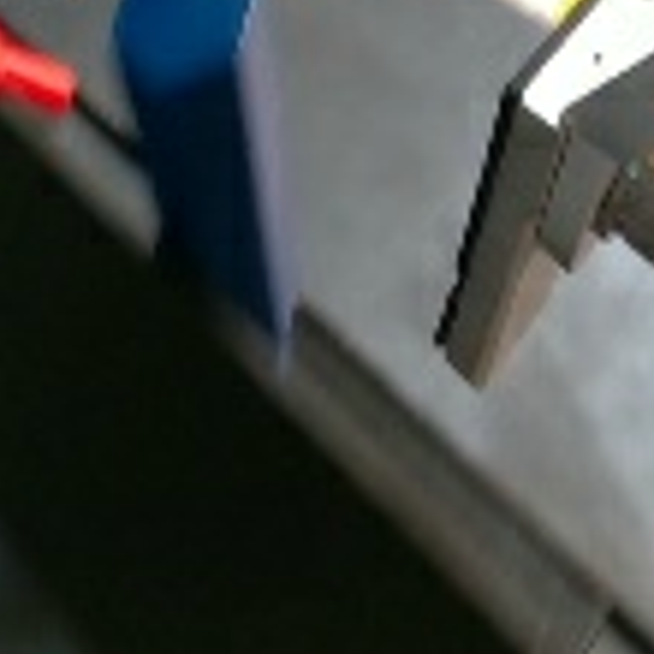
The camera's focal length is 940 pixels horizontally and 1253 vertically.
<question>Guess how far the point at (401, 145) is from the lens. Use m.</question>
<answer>Roughly 0.446 m from the viewpoint.</answer>
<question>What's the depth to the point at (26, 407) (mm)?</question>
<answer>The camera is 161 mm from the point at (26, 407).</answer>
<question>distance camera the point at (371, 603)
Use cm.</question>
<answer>Maybe 13.1 cm.</answer>
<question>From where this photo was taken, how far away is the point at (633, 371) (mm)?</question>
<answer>Depth: 390 mm.</answer>
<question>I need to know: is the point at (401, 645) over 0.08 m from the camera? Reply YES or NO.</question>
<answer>YES</answer>
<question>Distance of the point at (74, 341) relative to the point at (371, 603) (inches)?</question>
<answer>About 2.4 in, straight-line.</answer>
